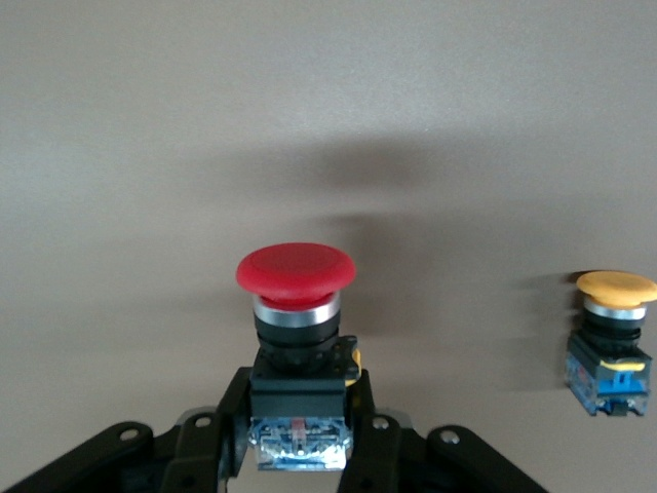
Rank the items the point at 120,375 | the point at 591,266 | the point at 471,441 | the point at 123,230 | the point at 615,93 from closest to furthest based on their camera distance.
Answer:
the point at 471,441
the point at 615,93
the point at 591,266
the point at 123,230
the point at 120,375

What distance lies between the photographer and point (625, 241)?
237mm

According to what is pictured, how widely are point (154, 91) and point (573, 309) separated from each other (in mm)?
295

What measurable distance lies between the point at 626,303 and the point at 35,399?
1.369ft

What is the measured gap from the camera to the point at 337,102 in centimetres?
23.2

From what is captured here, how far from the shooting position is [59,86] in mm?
246

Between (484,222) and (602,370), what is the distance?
10.6 cm

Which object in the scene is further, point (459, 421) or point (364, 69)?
point (459, 421)

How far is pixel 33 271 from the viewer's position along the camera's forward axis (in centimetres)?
28.1

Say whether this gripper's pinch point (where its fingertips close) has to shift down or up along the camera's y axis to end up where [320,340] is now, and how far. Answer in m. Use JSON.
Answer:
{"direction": "up", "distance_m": 0.029}

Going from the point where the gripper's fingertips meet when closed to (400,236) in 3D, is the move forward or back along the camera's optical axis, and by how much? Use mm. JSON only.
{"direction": "forward", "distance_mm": 86}

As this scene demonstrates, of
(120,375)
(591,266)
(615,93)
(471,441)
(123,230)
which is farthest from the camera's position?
(120,375)

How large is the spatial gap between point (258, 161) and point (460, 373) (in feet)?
0.637

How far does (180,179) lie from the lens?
25.4cm

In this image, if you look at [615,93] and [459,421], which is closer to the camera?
[615,93]

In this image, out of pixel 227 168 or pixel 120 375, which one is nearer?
pixel 227 168

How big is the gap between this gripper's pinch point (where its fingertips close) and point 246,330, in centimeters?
12.3

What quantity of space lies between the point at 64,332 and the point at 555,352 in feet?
1.143

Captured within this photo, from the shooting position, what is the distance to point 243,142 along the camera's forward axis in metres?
0.244

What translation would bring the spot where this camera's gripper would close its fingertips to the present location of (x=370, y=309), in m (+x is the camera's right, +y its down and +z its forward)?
(0.037, -0.019, 0.101)

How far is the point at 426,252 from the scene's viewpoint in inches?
9.87

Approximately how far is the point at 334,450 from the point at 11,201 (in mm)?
274

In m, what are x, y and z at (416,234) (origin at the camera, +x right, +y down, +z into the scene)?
(0.053, -0.008, 0.248)

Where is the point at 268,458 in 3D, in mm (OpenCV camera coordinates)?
(-23, 76, 142)

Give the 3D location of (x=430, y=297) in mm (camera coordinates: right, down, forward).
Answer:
(65, 32, 258)

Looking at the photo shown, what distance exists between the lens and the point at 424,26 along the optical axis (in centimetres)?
21.8

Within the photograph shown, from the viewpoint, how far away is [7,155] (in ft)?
0.854
